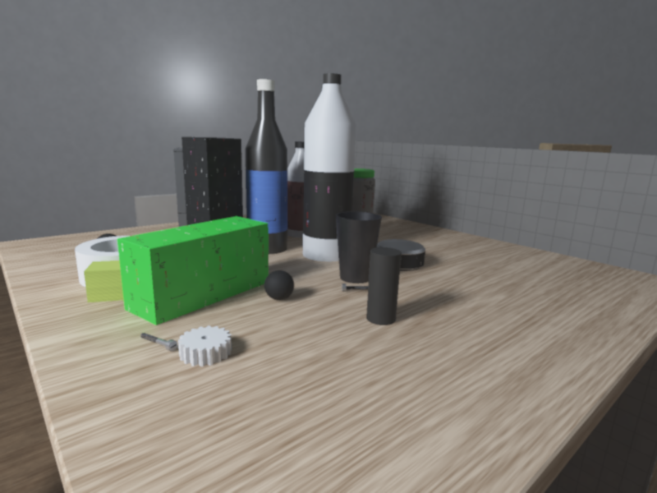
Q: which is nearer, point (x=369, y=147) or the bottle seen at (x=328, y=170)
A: The bottle seen at (x=328, y=170)
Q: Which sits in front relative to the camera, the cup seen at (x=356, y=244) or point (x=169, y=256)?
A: Point (x=169, y=256)
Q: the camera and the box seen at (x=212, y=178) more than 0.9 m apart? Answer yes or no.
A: No
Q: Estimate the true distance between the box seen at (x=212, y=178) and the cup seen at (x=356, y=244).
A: Approx. 0.257 m
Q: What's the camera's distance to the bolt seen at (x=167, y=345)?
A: Approx. 0.403 m
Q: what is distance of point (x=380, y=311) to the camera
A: Approx. 0.475 m
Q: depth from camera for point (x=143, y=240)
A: Approx. 0.467 m
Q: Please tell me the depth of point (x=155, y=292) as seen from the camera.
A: Approx. 0.452 m
